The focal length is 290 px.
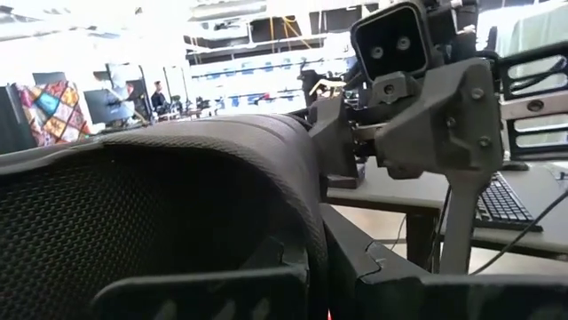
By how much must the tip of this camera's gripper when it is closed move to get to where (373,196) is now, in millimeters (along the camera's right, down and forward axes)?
(269, 86, 816)

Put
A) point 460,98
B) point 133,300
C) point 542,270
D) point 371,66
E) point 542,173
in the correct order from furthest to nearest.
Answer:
1. point 542,173
2. point 542,270
3. point 371,66
4. point 460,98
5. point 133,300

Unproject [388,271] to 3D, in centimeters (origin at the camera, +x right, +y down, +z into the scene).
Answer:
(2.1, 2.2, 5.8)

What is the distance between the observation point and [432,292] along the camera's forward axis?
36 millimetres

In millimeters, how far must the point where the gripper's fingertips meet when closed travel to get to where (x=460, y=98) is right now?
121

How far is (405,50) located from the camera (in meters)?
0.211

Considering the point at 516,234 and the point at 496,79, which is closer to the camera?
the point at 496,79

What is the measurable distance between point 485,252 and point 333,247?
896 mm

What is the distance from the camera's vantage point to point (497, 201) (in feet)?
2.901

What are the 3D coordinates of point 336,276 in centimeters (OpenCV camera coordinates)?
(1.3, 2.9, 7.5)

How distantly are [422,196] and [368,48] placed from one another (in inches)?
30.12

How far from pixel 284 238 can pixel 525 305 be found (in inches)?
1.96

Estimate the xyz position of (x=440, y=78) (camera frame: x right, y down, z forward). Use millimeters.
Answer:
(92, -51, 171)

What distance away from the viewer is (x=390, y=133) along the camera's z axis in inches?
6.38

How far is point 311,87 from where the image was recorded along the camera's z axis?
3.288 feet

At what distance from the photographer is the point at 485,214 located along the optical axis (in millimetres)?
821

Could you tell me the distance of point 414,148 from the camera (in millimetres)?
164

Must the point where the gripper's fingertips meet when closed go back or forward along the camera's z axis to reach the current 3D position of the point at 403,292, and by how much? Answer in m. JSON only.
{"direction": "back", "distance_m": 0.067}

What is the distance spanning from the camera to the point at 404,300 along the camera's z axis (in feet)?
0.140

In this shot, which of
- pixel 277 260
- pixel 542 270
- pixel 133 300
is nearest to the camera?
pixel 133 300

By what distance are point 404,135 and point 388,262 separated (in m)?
0.115

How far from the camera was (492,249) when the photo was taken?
755mm

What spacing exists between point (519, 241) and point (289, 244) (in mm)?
909

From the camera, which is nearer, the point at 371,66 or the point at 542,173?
the point at 371,66

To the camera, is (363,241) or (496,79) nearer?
(363,241)

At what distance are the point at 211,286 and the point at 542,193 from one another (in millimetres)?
1238

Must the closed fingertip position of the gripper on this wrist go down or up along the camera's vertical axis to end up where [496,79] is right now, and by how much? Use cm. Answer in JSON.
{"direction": "up", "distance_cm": 7.0}
